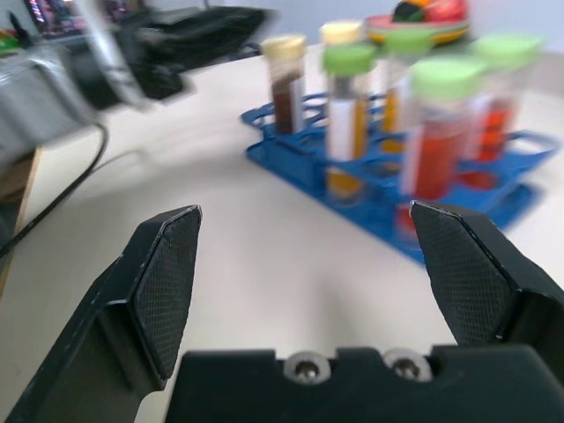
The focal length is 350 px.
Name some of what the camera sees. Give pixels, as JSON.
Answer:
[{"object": "rack", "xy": [370, 202]}]

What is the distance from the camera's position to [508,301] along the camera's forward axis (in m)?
0.06

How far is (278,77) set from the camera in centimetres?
28.5

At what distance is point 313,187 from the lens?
286mm

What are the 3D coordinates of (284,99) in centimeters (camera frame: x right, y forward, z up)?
(0.5, 29.5, 9.6)

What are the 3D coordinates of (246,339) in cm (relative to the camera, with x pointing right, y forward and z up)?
(-1.7, 18.2, -6.7)

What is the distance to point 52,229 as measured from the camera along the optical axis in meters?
0.28

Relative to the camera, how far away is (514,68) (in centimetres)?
19.8

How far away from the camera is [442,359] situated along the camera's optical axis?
2.04 inches

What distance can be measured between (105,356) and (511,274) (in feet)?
0.24

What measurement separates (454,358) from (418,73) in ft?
0.50

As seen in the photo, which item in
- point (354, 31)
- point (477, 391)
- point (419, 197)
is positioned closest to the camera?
point (477, 391)

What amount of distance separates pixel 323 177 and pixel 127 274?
23.2cm

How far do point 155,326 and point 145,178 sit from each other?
295mm

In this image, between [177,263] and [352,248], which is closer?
[177,263]

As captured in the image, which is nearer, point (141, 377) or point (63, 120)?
point (141, 377)

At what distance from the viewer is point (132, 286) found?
0.06m

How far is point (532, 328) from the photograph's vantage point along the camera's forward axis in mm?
61
